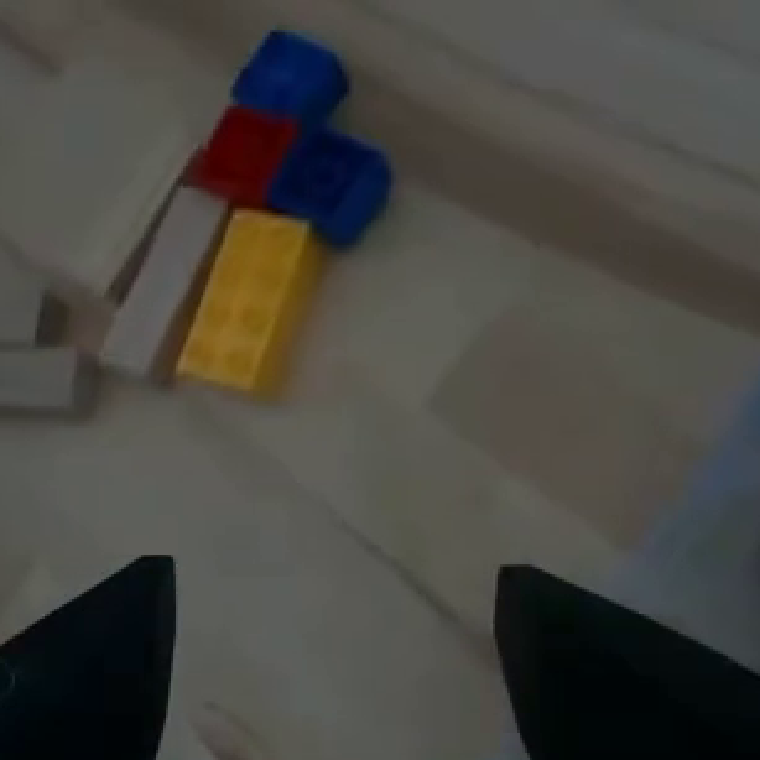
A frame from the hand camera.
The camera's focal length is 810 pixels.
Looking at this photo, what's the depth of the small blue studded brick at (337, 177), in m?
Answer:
0.282
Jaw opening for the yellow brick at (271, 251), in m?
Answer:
0.036
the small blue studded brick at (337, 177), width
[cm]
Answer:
3.8
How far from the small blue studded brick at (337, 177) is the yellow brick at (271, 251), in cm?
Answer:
3.5
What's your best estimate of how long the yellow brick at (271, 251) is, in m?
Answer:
0.064
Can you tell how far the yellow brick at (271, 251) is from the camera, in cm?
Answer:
29.0
